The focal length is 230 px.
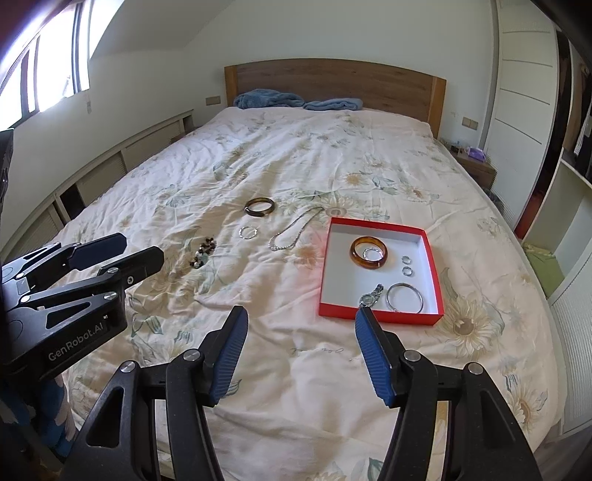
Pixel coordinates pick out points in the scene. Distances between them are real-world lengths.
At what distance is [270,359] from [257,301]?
4.11 inches

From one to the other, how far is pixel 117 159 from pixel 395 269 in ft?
6.10

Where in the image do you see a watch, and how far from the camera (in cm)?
[370, 296], 36.8 cm

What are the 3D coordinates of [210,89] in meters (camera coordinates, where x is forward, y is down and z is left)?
(1.637, -1.554, 0.866)

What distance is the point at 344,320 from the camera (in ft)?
1.10

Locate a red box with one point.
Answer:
[325,292]

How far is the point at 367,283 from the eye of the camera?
1.281 ft

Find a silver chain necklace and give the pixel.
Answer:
[292, 233]

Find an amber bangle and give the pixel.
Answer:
(369, 252)

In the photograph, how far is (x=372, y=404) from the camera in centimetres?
23.0

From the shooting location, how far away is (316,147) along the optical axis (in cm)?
87.7

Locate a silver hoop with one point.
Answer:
[404,297]

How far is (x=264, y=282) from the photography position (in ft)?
1.29

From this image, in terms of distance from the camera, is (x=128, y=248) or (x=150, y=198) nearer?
(x=128, y=248)

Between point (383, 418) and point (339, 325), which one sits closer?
point (383, 418)

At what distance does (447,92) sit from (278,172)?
1762 mm

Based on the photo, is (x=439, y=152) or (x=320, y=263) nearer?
(x=320, y=263)

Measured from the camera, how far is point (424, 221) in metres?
0.50

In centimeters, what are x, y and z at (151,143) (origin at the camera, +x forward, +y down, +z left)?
(144.8, -91.6, 125.9)

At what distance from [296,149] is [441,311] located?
0.79 metres

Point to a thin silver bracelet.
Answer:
(247,232)

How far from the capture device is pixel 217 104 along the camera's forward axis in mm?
1752

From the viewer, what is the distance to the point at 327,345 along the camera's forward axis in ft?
1.01
